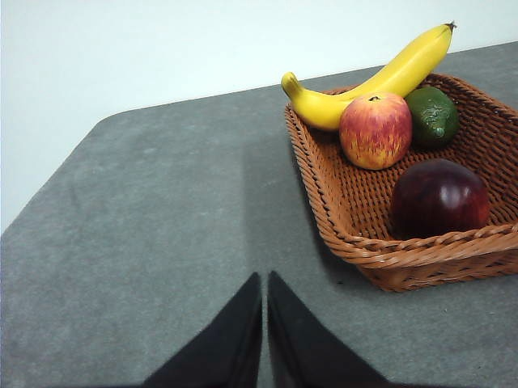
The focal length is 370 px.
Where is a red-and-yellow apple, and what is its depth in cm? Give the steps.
Pixel: (376, 130)
Edge pixels: (375, 93), (375, 169)
Span in the image = 169 − 93 = 76 px
Real span ≈ 7.3 cm
Depth = focal length × real span ÷ span in the image = 370 × 7.3 ÷ 76 = 35.5 cm
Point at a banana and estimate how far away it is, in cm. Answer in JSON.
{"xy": [380, 77], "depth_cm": 40.6}
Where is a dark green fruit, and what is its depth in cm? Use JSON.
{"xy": [433, 115], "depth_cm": 36.0}
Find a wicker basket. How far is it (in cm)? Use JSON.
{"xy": [380, 257], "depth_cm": 20.6}
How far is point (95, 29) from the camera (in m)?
0.641
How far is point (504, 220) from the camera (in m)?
0.290
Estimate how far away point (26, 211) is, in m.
0.444
